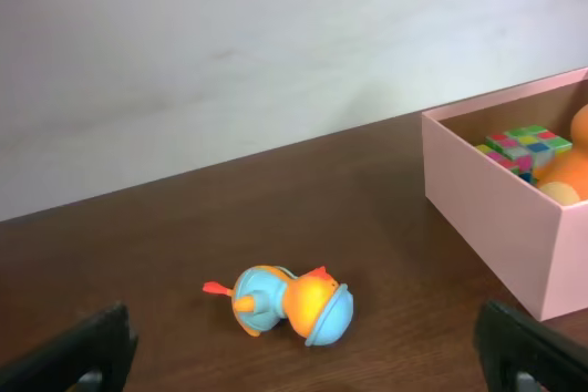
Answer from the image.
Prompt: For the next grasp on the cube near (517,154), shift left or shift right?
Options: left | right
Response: right

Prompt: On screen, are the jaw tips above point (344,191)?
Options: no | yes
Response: no

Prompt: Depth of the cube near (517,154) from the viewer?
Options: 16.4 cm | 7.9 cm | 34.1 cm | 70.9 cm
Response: 34.1 cm

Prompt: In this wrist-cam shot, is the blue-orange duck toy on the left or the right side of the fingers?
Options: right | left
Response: left

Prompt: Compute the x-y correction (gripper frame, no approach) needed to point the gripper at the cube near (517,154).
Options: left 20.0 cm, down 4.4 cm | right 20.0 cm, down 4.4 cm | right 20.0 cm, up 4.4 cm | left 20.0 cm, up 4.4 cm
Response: right 20.0 cm, down 4.4 cm

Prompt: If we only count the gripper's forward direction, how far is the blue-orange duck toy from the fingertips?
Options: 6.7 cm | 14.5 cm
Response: 14.5 cm

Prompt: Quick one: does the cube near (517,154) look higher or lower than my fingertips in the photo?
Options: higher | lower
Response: higher

